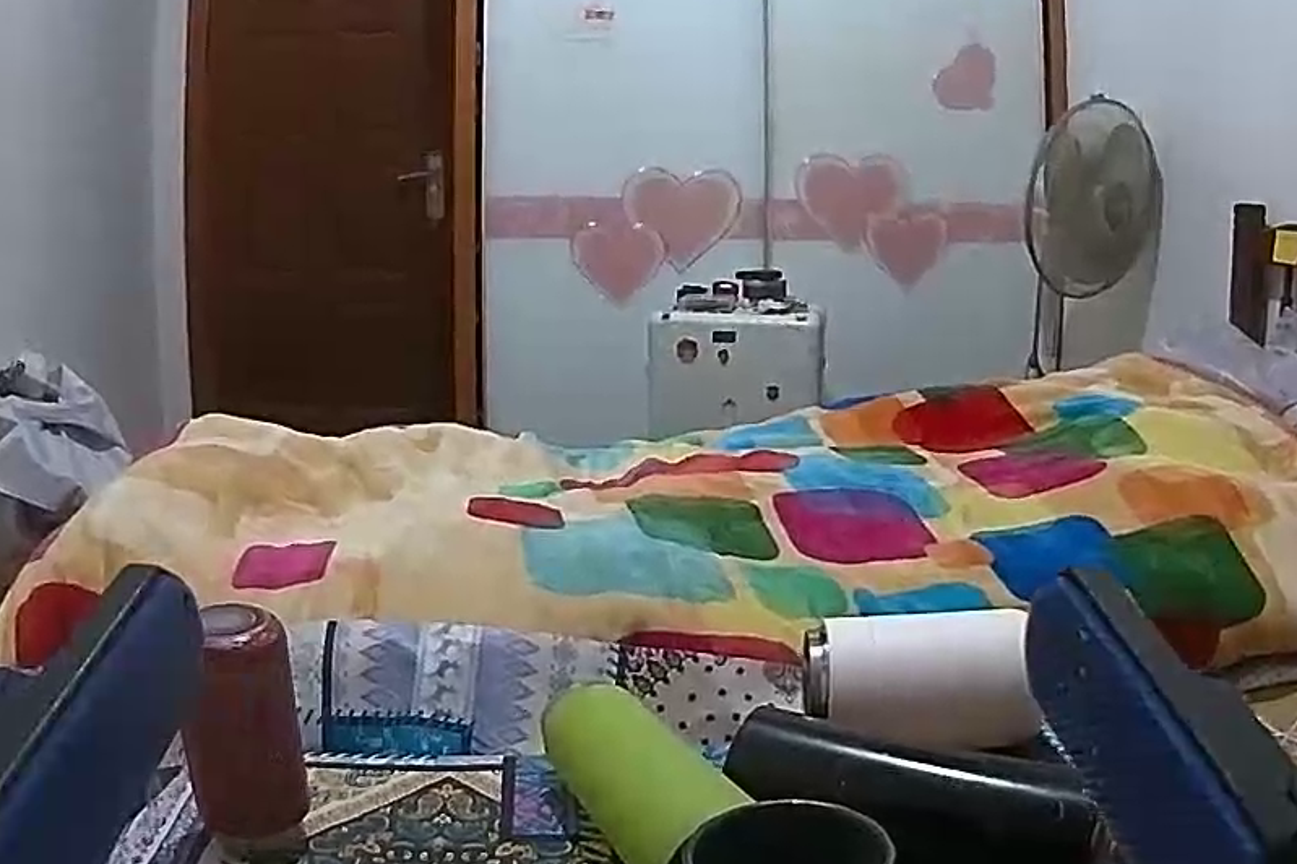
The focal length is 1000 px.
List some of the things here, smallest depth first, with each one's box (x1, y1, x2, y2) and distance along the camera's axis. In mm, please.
1. red cylindrical can: [182, 604, 308, 848], 410 mm
2. white paper roll: [815, 609, 1044, 749], 496 mm
3. standing electric fan: [1024, 96, 1162, 375], 1932 mm

